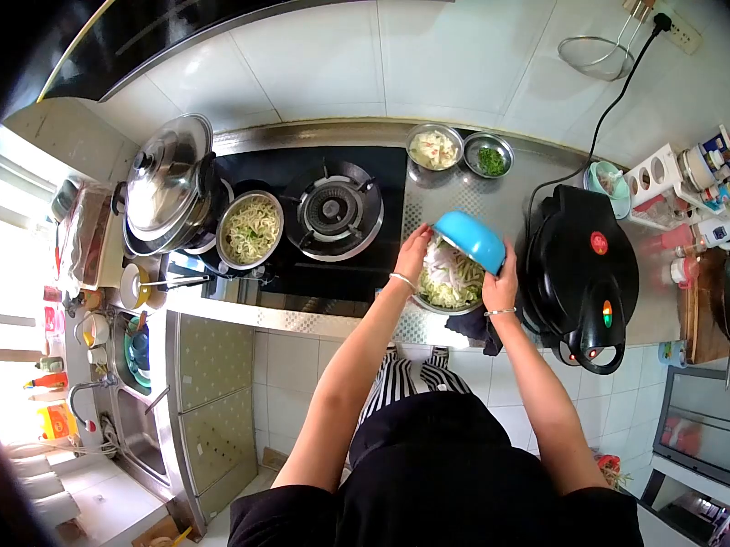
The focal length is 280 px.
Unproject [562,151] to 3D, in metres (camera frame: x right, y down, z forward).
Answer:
(0.561, -0.364, 0.607)

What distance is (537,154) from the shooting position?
632mm

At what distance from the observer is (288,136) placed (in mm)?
735

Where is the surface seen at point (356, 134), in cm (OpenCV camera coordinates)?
(-3.2, -38.5, 71.3)

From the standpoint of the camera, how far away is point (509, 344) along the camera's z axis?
0.414 m

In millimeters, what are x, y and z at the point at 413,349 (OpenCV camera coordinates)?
(231, 372, 1313)

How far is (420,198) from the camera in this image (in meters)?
0.678

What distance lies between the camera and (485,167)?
0.638 meters

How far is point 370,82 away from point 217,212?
50.7 centimetres

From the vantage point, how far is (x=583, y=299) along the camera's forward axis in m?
0.457

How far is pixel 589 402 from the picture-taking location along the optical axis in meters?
1.144

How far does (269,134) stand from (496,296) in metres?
0.751

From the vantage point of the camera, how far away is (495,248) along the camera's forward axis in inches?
17.55

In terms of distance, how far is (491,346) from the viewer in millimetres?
571

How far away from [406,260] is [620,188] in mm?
705
